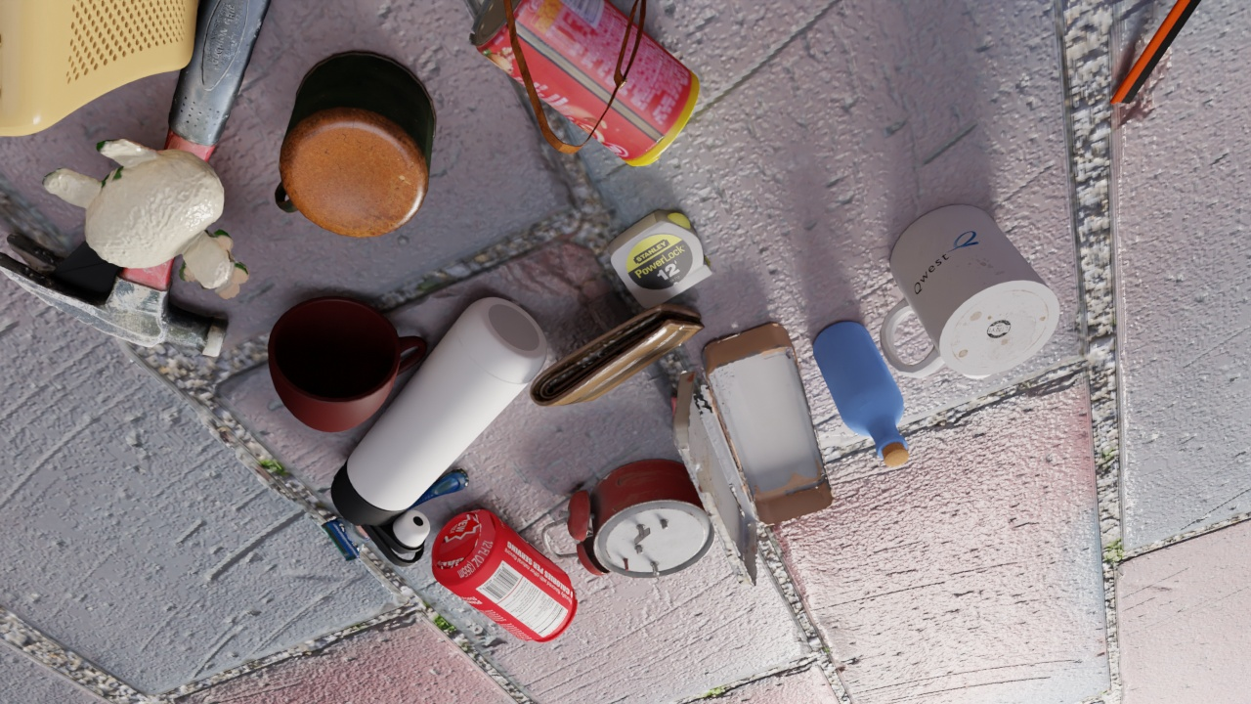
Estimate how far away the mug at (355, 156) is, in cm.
53.2
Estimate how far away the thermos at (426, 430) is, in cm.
68.9
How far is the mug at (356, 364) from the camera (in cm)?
65.0
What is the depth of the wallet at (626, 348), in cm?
66.5
